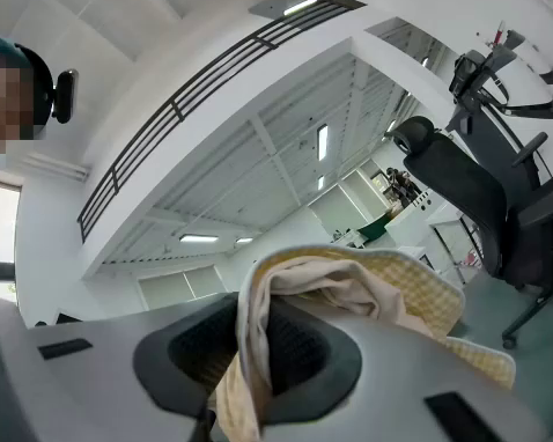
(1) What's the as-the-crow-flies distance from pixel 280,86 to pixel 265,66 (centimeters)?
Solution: 29.5 centimeters
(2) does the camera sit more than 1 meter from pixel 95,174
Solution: Yes
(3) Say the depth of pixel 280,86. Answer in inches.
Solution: 56.9 inches
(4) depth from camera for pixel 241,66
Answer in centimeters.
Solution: 168.4 centimeters
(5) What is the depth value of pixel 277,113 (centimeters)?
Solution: 212.2 centimeters
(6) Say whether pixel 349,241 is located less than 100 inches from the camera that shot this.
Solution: No
